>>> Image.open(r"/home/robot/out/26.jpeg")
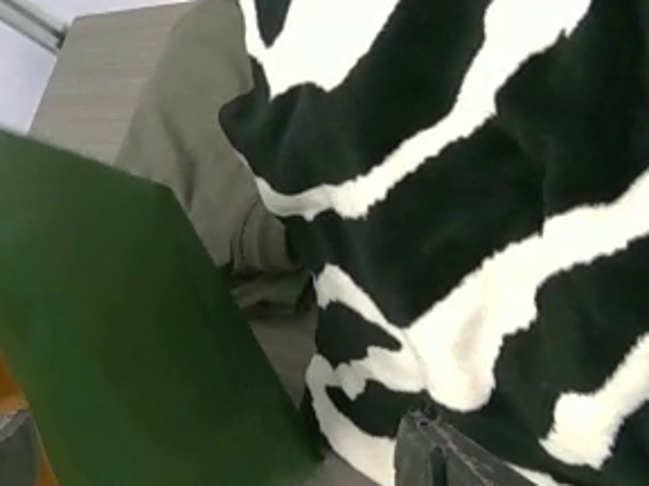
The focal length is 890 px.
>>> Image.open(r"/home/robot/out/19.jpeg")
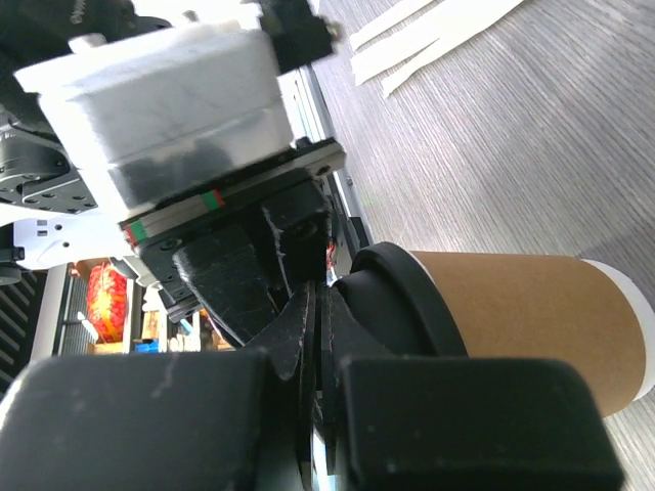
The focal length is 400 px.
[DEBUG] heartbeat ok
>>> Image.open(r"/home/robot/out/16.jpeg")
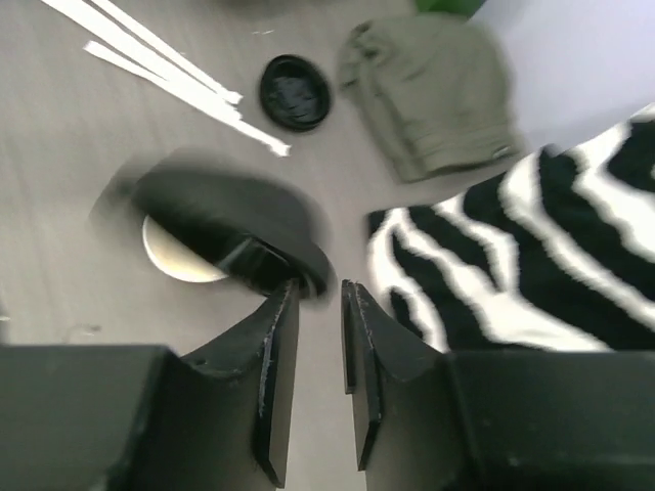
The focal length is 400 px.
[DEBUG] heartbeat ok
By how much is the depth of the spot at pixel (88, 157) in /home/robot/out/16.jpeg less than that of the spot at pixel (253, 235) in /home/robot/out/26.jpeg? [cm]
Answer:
20.4 centimeters
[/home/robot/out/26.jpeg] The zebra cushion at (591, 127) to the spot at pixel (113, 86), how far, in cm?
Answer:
About 65.6 centimeters
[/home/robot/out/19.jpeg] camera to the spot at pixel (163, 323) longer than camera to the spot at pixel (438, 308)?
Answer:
Yep
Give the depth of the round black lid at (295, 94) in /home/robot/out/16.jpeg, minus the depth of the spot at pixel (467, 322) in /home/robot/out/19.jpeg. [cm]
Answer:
36.5 centimeters
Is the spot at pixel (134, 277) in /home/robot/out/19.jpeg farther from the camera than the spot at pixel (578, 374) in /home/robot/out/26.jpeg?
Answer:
Yep
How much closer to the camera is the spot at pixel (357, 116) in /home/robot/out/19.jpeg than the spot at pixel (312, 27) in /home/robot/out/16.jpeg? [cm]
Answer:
12.7 centimeters
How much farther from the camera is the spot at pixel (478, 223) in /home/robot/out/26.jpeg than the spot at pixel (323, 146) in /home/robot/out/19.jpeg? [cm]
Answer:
19.2 centimeters
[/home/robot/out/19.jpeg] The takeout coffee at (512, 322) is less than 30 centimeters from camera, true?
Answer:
Yep
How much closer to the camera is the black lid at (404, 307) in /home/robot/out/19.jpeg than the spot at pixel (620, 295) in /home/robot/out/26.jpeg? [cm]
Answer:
17.5 centimeters
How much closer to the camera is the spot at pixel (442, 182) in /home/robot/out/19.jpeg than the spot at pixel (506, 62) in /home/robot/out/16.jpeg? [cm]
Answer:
30.7 centimeters
